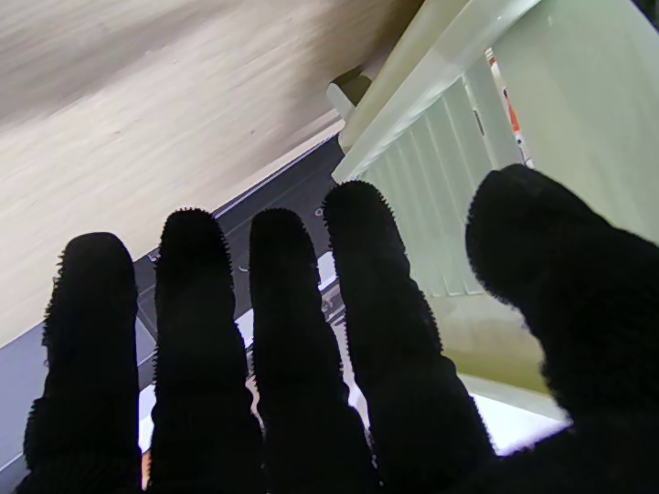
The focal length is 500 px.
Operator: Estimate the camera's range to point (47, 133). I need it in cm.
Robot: Estimated at 17.6 centimetres.
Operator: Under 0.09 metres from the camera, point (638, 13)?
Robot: no
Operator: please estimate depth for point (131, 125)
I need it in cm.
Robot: Point (131, 125) sits about 21.6 centimetres away.
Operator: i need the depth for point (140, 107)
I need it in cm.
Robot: 20.7 centimetres from the camera.
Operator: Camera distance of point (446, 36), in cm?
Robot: Maybe 19.0 centimetres.
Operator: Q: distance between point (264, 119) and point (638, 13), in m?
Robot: Just about 0.231 metres.
